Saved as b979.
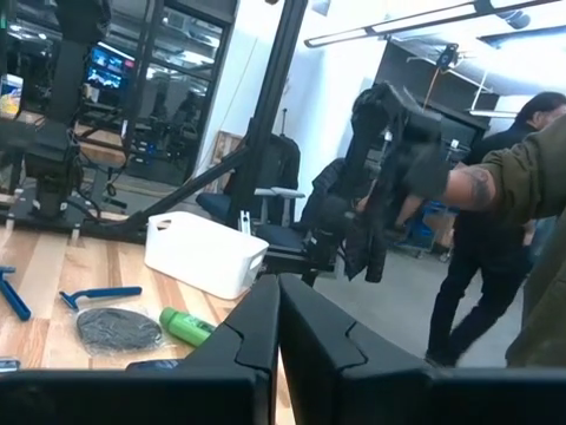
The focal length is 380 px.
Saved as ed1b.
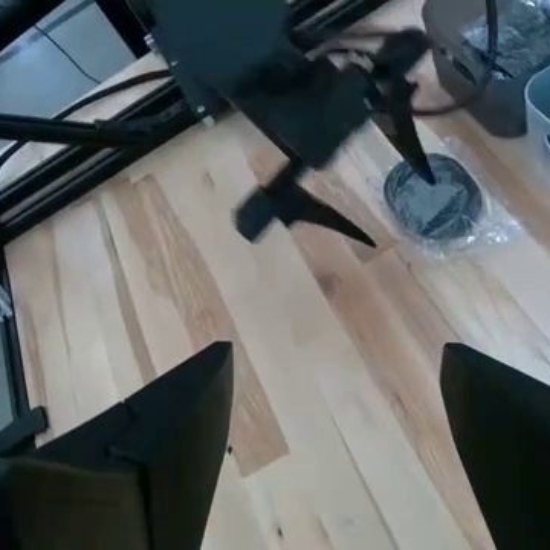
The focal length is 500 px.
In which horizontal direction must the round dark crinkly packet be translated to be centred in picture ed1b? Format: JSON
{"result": "left"}
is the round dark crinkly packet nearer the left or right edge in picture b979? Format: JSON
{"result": "left"}
